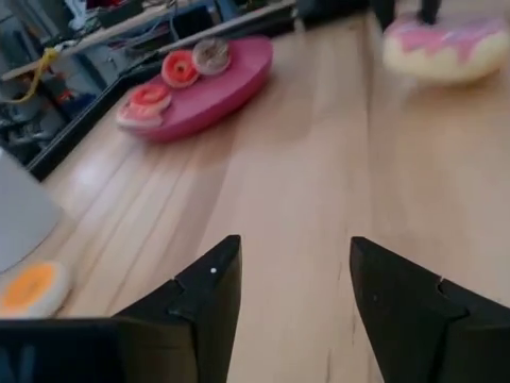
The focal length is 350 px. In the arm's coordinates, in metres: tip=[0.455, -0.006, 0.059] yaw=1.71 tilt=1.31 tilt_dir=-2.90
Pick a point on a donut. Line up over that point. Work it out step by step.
Donut: pixel (180, 72)
Where the gripper would land: (341, 353)
Gap right in the image ≈ -0.137 m
Gap up in the image ≈ 0.380 m
Image right, in the arm's axes = (cos(yaw), sin(yaw)) = (cos(1.71), sin(1.71)) = (-0.139, 0.990)
Image up, in the arm's axes = (-sin(yaw), cos(yaw)) = (-0.990, -0.139)
Move = gap right × image right + gap up × image up = -0.137 × (-0.139, 0.990) + 0.380 × (-0.990, -0.139) = (-0.357, -0.188) m
Goal = tip + move = (0.455, -0.006) + (-0.357, -0.188) = (0.098, -0.194) m
Distance to move = √((-0.357)² + (-0.188)²) = 0.403 m
Already lined up (within 0.02 m)? 0.403 ≥ 0.02, so no
